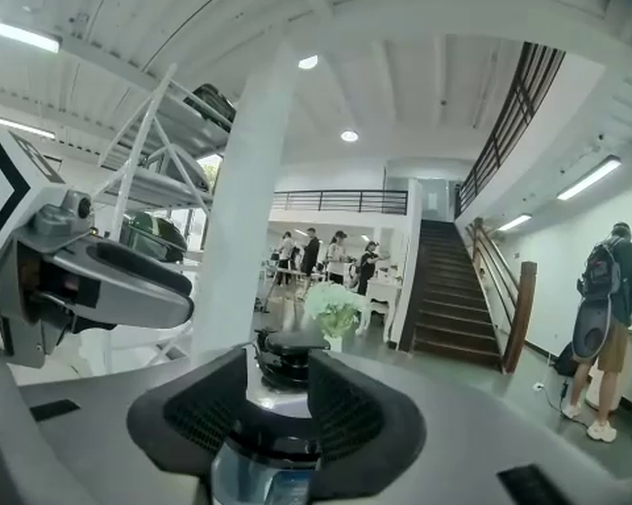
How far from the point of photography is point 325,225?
727.5cm

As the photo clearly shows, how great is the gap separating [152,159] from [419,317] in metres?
3.409

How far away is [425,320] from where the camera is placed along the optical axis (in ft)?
8.762

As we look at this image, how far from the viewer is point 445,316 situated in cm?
267.3

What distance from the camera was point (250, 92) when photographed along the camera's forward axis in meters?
0.981

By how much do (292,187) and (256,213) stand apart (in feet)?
23.804

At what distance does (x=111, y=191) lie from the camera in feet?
2.997

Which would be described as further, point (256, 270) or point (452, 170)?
point (452, 170)

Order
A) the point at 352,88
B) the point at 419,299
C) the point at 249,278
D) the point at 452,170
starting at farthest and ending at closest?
the point at 452,170, the point at 352,88, the point at 419,299, the point at 249,278

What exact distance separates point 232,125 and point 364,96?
6169 mm

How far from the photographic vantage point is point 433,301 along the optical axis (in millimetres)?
2974

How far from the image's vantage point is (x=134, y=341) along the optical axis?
721mm

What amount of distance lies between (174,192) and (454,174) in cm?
822.1

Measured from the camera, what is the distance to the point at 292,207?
771.5 cm

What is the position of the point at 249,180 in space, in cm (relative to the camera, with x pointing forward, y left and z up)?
(96.3, 33.7, 37.8)

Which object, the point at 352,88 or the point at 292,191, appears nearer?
the point at 352,88

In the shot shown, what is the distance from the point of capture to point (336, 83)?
15.645ft

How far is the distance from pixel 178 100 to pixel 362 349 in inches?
110.36

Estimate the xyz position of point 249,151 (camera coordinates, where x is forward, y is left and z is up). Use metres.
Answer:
(0.950, 0.337, 0.540)

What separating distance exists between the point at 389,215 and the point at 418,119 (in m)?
3.530

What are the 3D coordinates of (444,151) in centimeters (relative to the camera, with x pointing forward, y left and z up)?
(583.5, -432.9, 324.4)

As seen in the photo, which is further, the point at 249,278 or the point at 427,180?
the point at 427,180

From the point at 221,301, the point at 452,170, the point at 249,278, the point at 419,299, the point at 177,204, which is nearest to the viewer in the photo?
the point at 221,301
